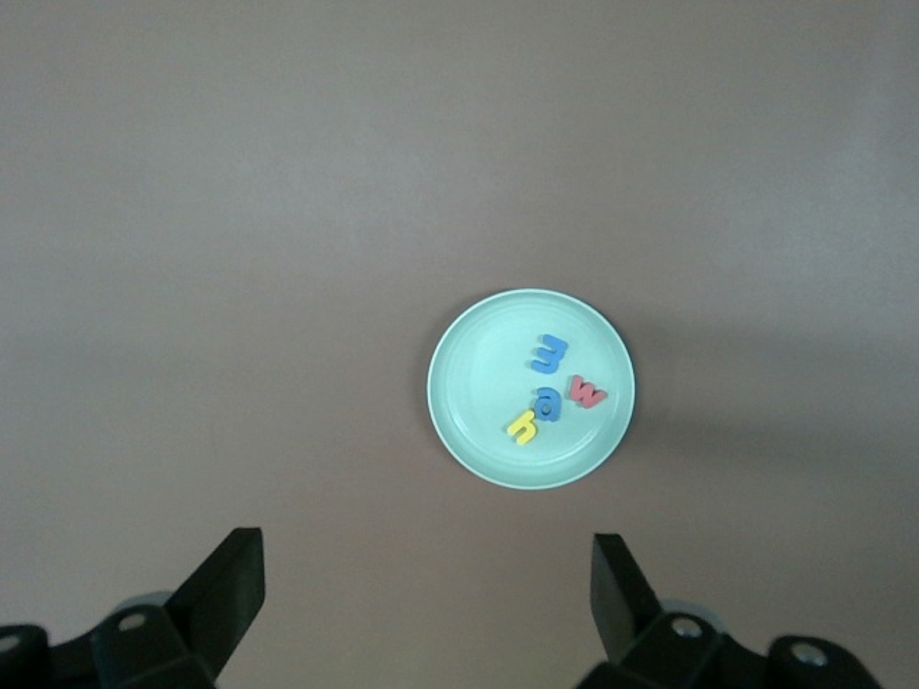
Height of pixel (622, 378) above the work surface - 2.0cm
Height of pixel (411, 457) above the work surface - 0.0cm
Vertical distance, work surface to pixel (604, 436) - 1.7cm
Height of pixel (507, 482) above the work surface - 2.4cm
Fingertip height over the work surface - 40.3cm
